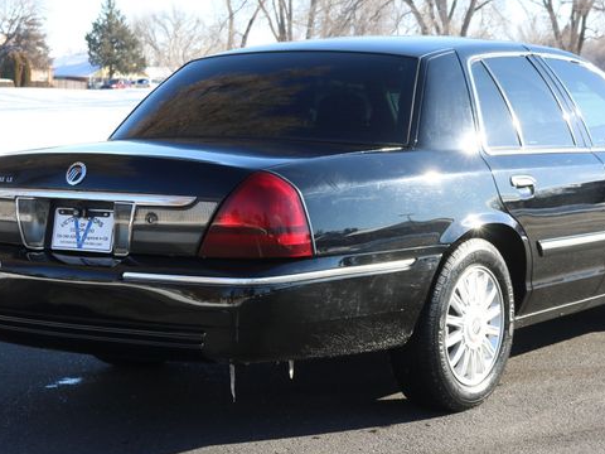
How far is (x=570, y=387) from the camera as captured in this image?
5.68 metres

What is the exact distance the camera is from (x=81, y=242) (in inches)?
184

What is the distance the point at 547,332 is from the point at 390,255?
262cm

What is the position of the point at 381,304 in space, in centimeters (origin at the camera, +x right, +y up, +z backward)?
(30, -29, -471)

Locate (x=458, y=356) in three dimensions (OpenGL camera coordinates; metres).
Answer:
(0.64, -0.53, -5.16)

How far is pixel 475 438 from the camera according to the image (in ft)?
15.8

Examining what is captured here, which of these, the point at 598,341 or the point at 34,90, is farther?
the point at 34,90

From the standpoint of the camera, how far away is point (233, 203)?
174 inches

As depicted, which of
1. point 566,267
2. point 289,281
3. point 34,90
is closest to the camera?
point 289,281

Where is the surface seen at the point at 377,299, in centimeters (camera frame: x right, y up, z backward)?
(28, -27, -470)

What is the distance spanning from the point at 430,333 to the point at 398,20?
60492mm

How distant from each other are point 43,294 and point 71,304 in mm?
136

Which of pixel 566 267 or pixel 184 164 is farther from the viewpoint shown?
pixel 566 267

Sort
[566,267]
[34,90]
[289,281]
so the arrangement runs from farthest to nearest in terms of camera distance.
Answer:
[34,90]
[566,267]
[289,281]

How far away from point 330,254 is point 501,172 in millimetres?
1212

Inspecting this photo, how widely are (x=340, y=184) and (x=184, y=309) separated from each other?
750 mm

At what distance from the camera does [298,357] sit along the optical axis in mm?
4548

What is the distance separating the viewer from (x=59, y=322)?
15.3ft

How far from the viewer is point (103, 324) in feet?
15.0

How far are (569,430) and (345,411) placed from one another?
0.93 meters

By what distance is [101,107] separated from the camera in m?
49.3

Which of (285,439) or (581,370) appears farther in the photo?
(581,370)

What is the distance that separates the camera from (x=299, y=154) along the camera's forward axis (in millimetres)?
4799
